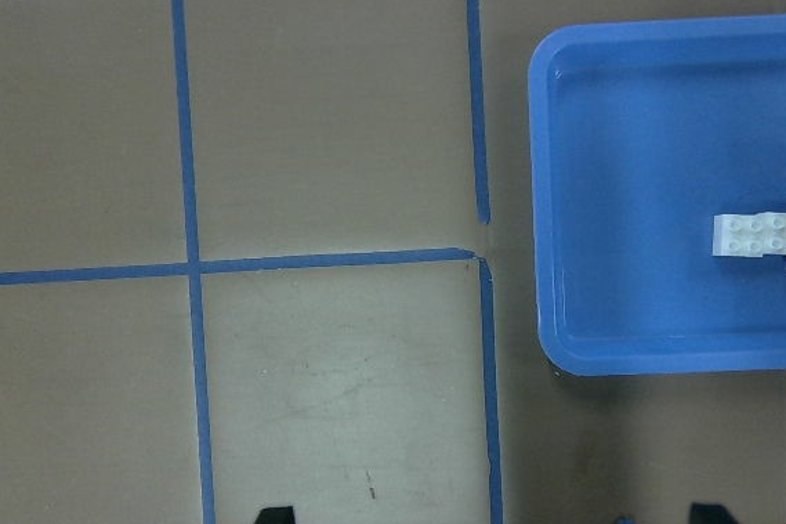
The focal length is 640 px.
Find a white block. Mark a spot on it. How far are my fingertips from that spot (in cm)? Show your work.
Where the fingertips would meet: at (495, 511), depth ≈ 16.0 cm
White block: at (760, 234), depth ≈ 49.4 cm
Ahead = object depth - fingertip depth = 49.4 - 16.0 = 33.4 cm
Right of the fingertips ≈ 23.0 cm
Down from the fingertips ≈ -9.4 cm
Total distance = √(ahead² + right² + down²) = √(33.4² + 23.0² + (-9.4)²) = 41.6 cm
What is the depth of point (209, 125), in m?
0.531
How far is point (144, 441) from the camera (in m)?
0.542
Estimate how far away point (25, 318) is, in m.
0.542
